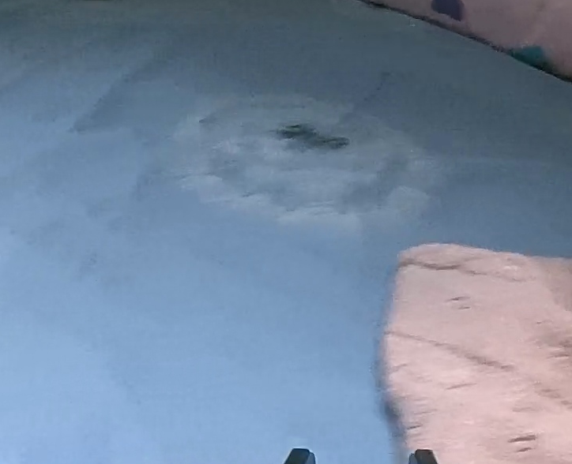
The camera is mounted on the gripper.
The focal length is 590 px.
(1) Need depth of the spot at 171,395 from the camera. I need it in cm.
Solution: 22.6 cm
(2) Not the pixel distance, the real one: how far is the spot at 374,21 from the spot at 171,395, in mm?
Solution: 571 mm
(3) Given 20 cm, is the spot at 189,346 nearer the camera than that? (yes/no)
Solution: no
